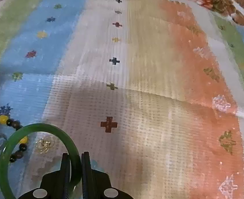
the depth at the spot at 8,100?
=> 20.8 centimeters
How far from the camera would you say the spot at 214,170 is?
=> 20.8 centimeters
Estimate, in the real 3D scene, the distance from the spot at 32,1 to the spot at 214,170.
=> 52.5 centimeters
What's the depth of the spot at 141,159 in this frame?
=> 19.7 centimeters
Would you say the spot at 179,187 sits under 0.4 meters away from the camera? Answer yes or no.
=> Yes
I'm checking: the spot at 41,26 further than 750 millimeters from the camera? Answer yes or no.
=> No
